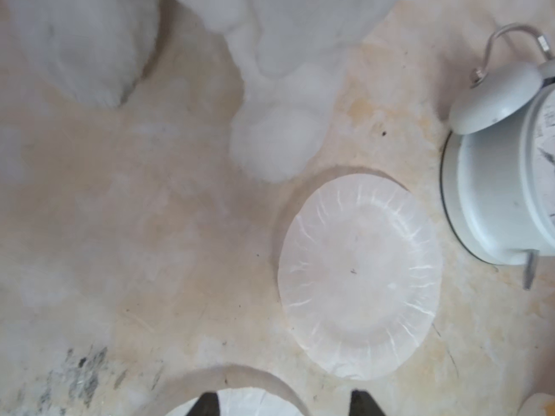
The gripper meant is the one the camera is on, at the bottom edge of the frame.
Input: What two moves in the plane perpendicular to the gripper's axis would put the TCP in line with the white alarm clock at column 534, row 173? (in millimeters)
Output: The alignment correction needed for the white alarm clock at column 534, row 173 in the end effector's frame is 142 millimeters right and 49 millimeters up.
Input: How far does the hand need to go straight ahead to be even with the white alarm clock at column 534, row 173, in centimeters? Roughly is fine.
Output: Counting only the direction the gripper points, the white alarm clock at column 534, row 173 is ahead of the jaw tips by 10 centimeters.
